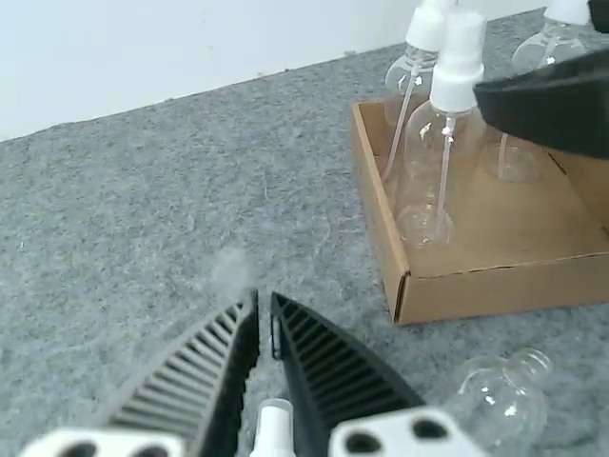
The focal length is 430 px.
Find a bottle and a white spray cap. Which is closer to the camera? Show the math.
Bottle: at (444, 129), depth ≈ 21.9 cm
White spray cap: at (460, 69), depth ≈ 19.4 cm
Compare the depths: 19.4 < 21.9
Answer: white spray cap
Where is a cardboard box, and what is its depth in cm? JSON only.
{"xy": [529, 249], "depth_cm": 27.4}
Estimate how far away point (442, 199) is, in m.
0.273
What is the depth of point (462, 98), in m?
0.202
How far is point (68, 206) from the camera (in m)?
0.345
